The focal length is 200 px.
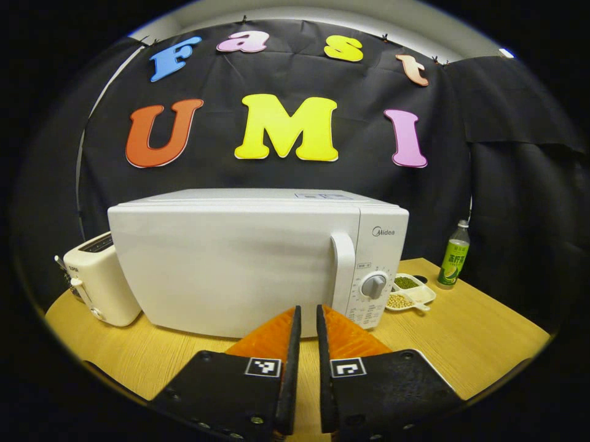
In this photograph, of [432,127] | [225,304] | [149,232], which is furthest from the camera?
[432,127]

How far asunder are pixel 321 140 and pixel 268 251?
20.72 inches

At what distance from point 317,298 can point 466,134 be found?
104.0 centimetres

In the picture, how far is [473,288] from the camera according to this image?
340 mm

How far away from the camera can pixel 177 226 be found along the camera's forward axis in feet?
0.602

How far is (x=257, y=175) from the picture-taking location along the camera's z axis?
0.587 metres

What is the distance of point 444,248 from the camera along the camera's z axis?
0.695 meters

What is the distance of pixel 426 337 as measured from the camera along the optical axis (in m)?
0.224

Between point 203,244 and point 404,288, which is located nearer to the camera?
point 203,244

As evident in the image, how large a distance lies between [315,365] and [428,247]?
2.408ft

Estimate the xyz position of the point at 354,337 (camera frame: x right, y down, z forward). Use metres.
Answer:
(0.031, 0.072, 0.085)

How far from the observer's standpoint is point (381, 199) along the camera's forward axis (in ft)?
2.069

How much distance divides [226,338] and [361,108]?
82.8 cm

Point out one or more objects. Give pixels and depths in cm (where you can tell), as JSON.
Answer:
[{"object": "cream toaster", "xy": [96, 277]}, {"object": "vertical door handle", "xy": [344, 264], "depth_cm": 18.4}, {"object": "wooden table", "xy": [474, 332]}, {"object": "small divided dish", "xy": [410, 291], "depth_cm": 37.4}, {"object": "round knob", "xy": [374, 285], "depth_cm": 22.5}, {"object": "green bottle", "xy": [453, 257], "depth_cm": 35.3}]

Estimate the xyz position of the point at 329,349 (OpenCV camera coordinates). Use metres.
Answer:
(0.015, 0.072, 0.076)

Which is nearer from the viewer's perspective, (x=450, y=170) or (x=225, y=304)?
(x=225, y=304)

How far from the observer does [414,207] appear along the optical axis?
25.52 inches

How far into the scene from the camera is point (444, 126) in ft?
1.956
